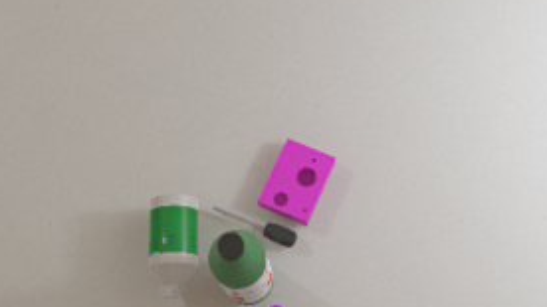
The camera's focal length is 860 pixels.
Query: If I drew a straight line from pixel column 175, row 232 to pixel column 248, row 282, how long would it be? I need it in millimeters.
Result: Approx. 158 millimetres
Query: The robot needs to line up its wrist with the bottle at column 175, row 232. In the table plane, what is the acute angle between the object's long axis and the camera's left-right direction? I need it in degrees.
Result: Approx. 88°
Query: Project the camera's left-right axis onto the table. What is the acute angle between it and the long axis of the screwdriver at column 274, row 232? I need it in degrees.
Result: Approx. 24°
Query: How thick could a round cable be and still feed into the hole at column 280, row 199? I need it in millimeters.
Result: Approx. 20 millimetres
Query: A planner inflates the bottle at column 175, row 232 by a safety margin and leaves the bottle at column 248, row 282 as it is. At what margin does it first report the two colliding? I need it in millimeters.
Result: Approx. 32 millimetres
